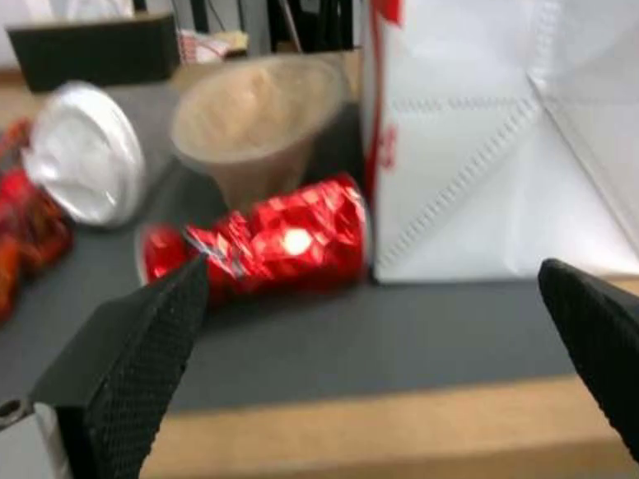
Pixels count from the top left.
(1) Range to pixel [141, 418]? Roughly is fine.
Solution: 8 cm.
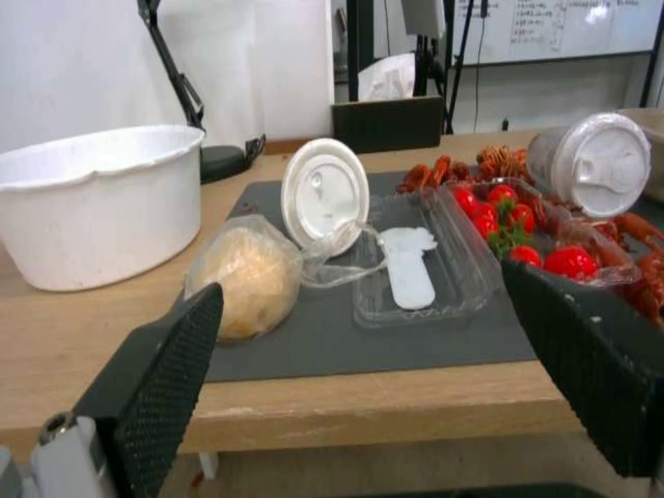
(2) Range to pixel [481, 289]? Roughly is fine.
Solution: 26 cm.
